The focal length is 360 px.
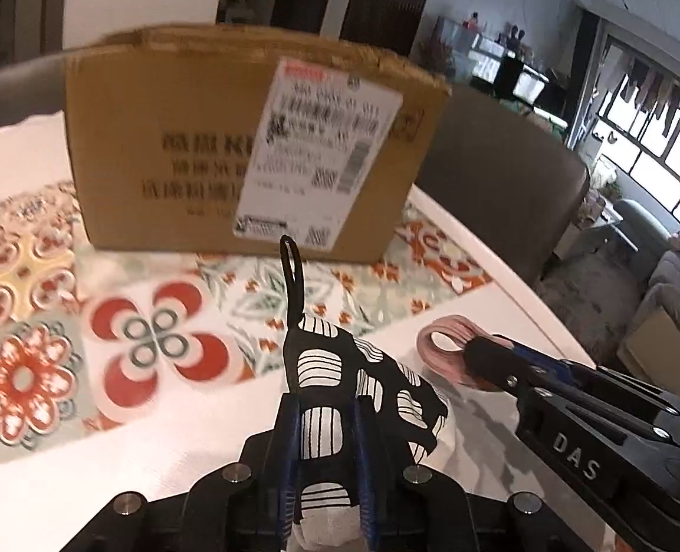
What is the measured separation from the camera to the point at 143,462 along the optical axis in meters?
0.14

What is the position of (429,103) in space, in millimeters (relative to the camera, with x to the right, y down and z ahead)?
(54, -105, 198)

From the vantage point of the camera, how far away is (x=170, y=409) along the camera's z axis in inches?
6.49

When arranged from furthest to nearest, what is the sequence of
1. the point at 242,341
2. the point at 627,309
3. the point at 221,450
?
the point at 627,309
the point at 242,341
the point at 221,450

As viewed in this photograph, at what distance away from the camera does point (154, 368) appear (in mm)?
179

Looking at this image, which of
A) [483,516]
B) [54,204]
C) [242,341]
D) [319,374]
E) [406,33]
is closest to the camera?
[483,516]

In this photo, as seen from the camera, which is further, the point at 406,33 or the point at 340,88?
the point at 406,33

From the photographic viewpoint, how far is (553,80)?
3330 millimetres

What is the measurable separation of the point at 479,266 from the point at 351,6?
248.0 cm

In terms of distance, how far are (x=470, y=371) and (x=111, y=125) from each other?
242 mm

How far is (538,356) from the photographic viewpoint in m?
0.15

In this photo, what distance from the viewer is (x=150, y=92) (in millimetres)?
162

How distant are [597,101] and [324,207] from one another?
5.47 metres

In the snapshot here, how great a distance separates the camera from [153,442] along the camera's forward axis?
0.15 metres

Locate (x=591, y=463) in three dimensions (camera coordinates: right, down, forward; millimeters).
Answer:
(73, 51, 75)

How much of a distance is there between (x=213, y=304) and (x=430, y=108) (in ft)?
0.60

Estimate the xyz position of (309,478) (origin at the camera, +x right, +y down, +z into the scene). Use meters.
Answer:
(-0.008, 0.055, 0.088)

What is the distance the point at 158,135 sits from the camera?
18.2cm

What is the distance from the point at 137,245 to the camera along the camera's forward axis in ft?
0.77

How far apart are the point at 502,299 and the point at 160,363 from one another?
28.2 cm

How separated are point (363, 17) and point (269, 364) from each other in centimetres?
268.2

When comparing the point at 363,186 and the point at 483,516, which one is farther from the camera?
the point at 363,186

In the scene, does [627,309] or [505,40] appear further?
[505,40]
